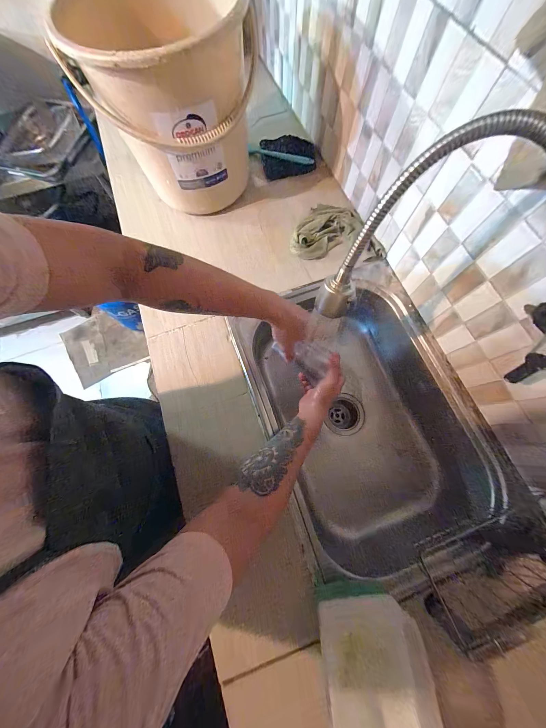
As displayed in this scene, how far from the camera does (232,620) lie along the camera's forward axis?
36.4cm

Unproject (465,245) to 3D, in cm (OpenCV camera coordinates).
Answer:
(30.7, -19.0, 36.6)

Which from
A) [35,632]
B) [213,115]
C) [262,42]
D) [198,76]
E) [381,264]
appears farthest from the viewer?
[262,42]

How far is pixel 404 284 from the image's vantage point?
20.04 inches

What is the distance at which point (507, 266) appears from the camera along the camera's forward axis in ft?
1.065

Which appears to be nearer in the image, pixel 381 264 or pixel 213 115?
pixel 213 115

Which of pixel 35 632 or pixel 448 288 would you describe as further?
pixel 448 288

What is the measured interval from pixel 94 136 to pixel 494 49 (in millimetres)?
1124

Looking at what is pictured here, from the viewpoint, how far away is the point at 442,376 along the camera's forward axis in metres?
0.492

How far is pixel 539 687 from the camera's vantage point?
41.2cm

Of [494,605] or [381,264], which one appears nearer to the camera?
[494,605]

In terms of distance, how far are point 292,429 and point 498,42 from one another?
1.797 ft

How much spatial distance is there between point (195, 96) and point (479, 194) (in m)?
0.468

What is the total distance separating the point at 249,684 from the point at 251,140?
112.6 centimetres

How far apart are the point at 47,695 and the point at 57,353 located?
5.561ft

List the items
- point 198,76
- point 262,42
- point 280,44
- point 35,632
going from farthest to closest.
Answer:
point 262,42, point 280,44, point 198,76, point 35,632

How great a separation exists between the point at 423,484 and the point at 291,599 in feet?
1.186

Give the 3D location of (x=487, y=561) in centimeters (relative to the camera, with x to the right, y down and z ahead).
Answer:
(34.2, 31.6, 36.7)

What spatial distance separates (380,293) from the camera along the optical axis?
1.770 ft

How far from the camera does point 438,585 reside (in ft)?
1.185

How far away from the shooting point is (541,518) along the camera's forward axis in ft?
1.260

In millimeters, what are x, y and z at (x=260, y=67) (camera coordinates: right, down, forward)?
(-42, -991, 767)

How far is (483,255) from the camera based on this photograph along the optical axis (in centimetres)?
34.5
